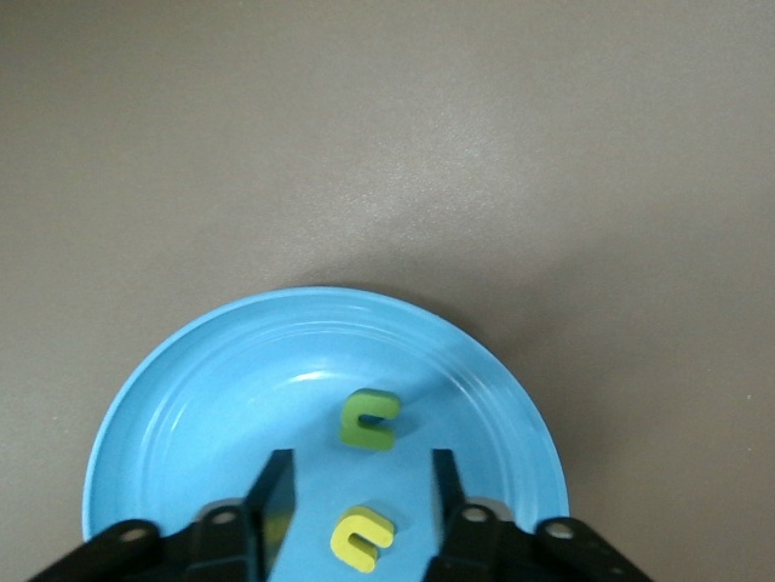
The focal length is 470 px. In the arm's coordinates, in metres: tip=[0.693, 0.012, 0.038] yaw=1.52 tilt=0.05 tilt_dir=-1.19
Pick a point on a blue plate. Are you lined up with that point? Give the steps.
Blue plate: at (257, 378)
Where the gripper would land: (371, 433)
Gap right in the picture ≈ -0.049 m
Gap up in the picture ≈ 0.024 m
Picture right, in the arm's axes = (cos(yaw), sin(yaw)) = (cos(1.52), sin(1.52)) = (0.051, 0.999)
Picture up, in the arm's axes = (-sin(yaw), cos(yaw)) = (-0.999, 0.051)
Move = gap right × picture right + gap up × picture up = -0.049 × (0.051, 0.999) + 0.024 × (-0.999, 0.051) = (-0.026, -0.048) m
Target = tip + move = (0.693, 0.012) + (-0.026, -0.048) = (0.667, -0.036) m
Distance to move = √((-0.026)² + (-0.048)²) = 0.055 m
Lined up (within 0.02 m)? 0.055 ≥ 0.02, so no
